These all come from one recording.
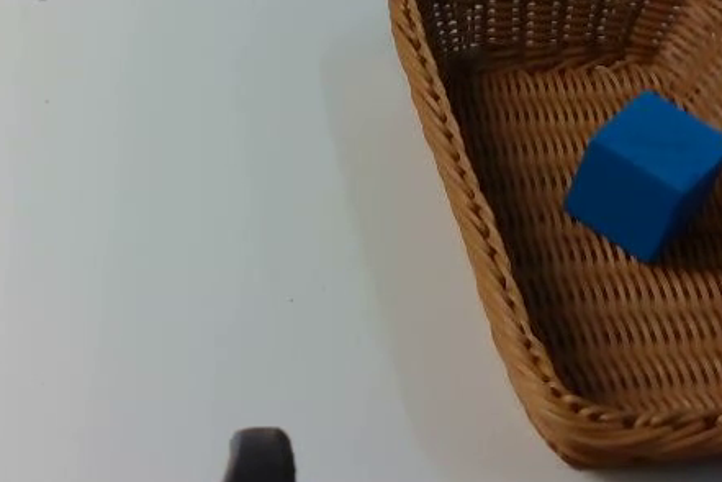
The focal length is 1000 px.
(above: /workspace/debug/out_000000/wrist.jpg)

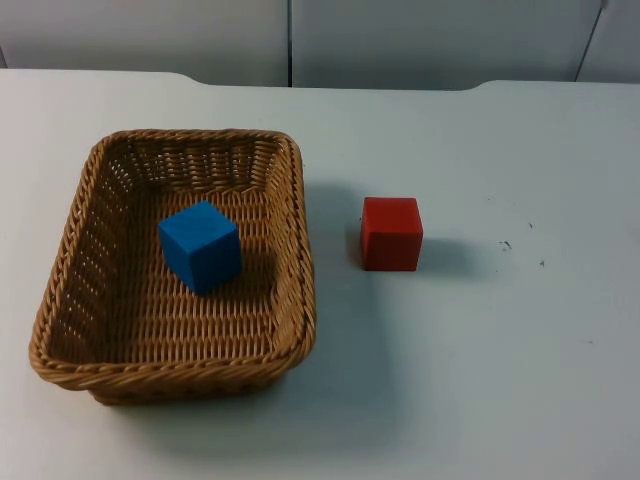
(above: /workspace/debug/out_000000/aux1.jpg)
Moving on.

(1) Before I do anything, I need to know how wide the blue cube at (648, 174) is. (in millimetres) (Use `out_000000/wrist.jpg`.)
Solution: 62mm
